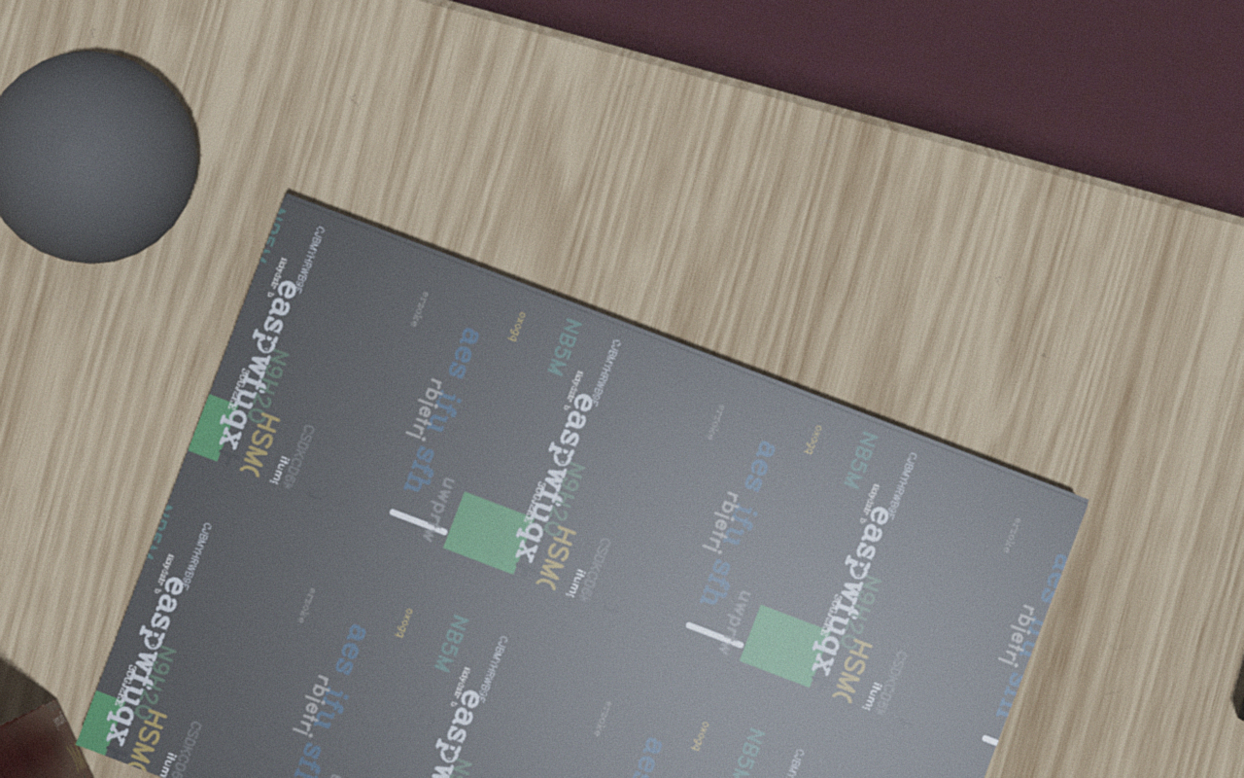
Measured from the camera, the ball at (93, 158) is 49 centimetres away.
The book at (556, 551) is at a depth of 52 centimetres.
Along the camera's viewing axis, the spot at (804, 469) is 52 centimetres out.
From the lens, the spot at (821, 63) is about 145 centimetres away.
Seen from the camera, the spot at (1215, 440) lies at a depth of 53 centimetres.
The distance from the camera to the spot at (87, 21) is 53 centimetres.
